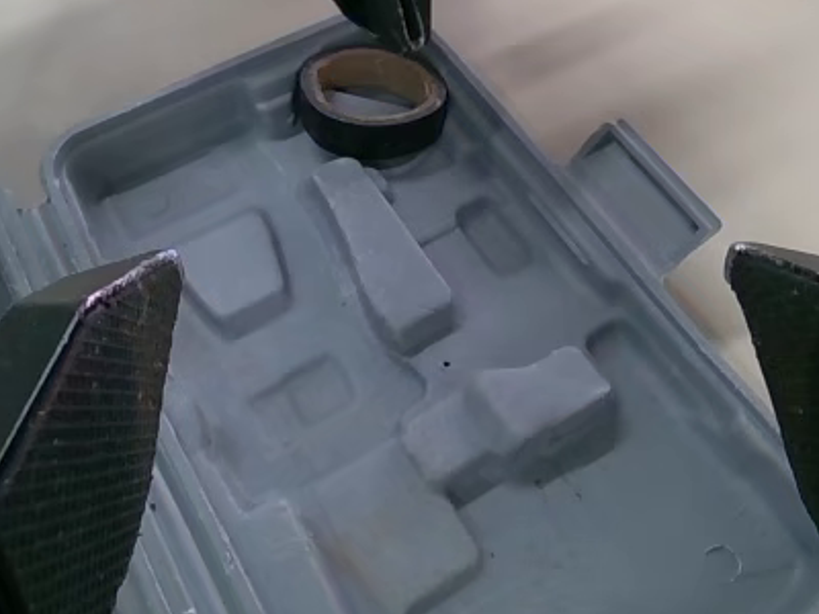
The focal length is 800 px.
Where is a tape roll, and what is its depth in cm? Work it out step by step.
Pixel: (369, 97)
Opposite edges: (295, 82), (443, 125)
Size in pixels = sqrt((443 - 295)**2 + (125 - 82)**2) = 154 px
True size ~ 4.5 cm
Depth = focal length * true size / size in pixels = 800 * 4.5 / 154 = 23.4 cm
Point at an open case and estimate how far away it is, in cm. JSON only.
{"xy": [590, 578], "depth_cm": 17.3}
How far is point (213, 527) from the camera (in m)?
0.17
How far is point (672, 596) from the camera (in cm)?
17.0
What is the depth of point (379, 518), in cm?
17.7
